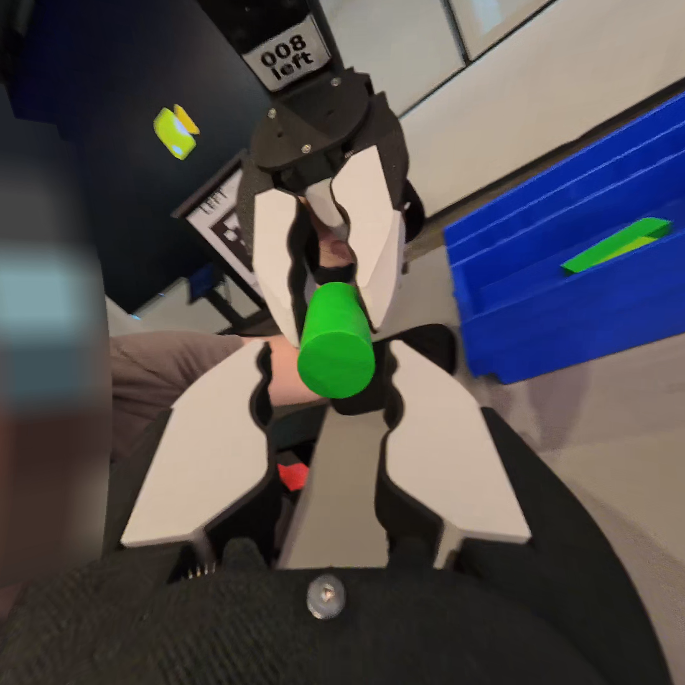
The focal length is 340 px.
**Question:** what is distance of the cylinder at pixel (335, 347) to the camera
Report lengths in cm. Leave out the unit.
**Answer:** 12.5

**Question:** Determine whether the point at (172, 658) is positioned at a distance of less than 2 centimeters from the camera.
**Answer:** Nope

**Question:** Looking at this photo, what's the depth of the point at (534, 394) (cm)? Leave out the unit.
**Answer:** 31.8

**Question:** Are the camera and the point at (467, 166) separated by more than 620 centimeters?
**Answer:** Nope

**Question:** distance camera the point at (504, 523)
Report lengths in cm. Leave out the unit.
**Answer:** 6.3

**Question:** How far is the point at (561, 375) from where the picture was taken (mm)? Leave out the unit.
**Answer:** 318

